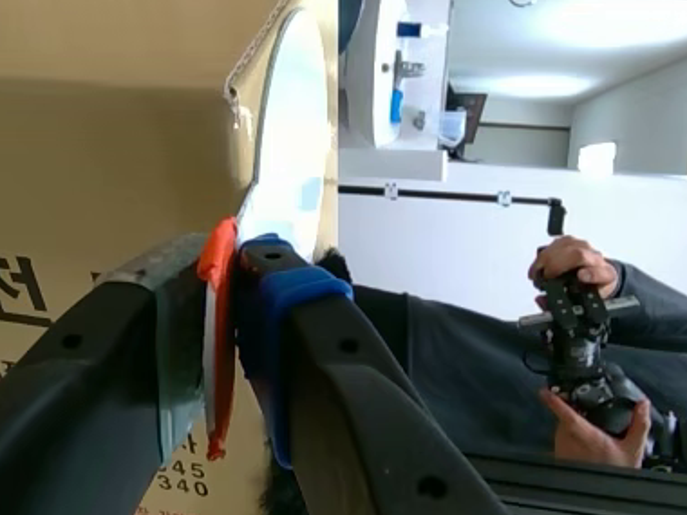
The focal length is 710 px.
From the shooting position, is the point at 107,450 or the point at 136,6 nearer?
the point at 107,450

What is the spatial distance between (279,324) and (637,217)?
268.0cm

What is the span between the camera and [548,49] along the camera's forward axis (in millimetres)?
2669

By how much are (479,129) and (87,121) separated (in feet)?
9.21

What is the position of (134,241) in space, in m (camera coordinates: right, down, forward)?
(-0.037, -0.003, 0.123)

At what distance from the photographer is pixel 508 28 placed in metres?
2.62

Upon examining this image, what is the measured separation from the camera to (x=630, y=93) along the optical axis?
270.0 centimetres

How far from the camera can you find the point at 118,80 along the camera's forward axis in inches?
4.16

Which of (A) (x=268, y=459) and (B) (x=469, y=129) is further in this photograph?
(B) (x=469, y=129)

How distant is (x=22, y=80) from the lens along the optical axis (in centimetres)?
10.7

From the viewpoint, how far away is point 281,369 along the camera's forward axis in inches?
3.81

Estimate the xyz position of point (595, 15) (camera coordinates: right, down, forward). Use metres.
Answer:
(0.889, -0.859, 2.535)

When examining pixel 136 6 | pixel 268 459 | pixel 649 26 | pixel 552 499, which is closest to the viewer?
pixel 136 6

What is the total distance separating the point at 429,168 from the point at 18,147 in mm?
2240

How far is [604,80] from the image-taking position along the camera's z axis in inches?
107.62

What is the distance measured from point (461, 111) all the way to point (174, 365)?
263.8 centimetres

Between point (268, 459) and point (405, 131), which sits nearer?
point (268, 459)

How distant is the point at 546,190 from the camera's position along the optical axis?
2605 mm

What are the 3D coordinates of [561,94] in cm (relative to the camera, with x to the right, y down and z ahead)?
(83.6, -62.9, 276.8)

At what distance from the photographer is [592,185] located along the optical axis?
101.31 inches

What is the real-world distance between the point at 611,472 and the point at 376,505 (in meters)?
0.85

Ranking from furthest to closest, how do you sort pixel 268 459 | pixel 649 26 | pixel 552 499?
1. pixel 649 26
2. pixel 552 499
3. pixel 268 459
